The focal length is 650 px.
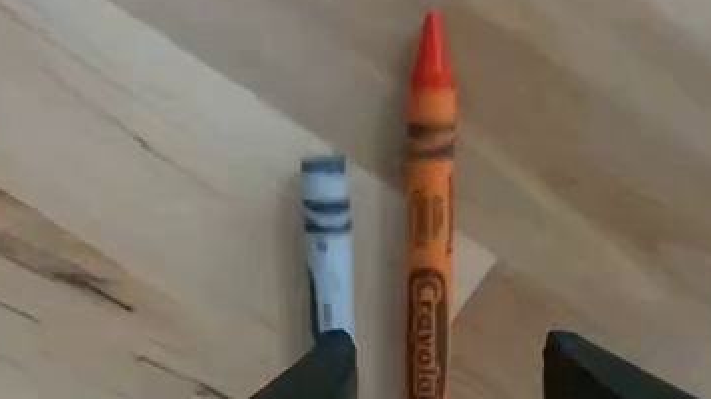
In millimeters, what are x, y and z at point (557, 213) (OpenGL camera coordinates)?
(38, -3, -118)

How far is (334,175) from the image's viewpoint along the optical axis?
118 mm

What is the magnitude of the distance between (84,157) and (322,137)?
47 millimetres

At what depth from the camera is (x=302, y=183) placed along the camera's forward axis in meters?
0.122

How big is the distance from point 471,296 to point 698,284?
0.043 metres

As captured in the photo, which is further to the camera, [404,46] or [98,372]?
[98,372]

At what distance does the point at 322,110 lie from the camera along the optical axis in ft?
0.398

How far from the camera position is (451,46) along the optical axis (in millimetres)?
116

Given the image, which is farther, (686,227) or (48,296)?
(48,296)

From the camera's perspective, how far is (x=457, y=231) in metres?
0.122

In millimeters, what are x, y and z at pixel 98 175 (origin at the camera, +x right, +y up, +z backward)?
(-50, 4, -130)

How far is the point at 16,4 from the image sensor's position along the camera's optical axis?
0.126 m

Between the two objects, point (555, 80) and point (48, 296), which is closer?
point (555, 80)

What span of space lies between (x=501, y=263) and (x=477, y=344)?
17mm

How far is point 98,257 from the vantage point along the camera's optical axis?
0.436 ft

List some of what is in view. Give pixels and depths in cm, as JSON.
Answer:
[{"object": "grey crayon", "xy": [328, 261], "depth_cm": 12.0}, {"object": "red-orange crayon", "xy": [429, 261], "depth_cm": 11.8}]

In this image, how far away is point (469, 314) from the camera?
0.407 ft

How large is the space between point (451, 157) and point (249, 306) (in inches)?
1.98
